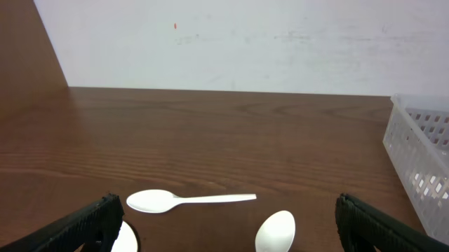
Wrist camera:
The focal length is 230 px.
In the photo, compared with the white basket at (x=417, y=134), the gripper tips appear lower.
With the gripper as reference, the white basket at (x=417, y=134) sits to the right.
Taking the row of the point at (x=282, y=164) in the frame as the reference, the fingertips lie below it.
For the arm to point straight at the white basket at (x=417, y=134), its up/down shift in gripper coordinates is 6.1 centimetres down.
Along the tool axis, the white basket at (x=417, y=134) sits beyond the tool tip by 17.9 centimetres.
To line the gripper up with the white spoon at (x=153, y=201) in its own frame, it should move 9.4 centimetres left and 14.6 centimetres down.
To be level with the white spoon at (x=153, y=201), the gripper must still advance 15.1 centimetres.
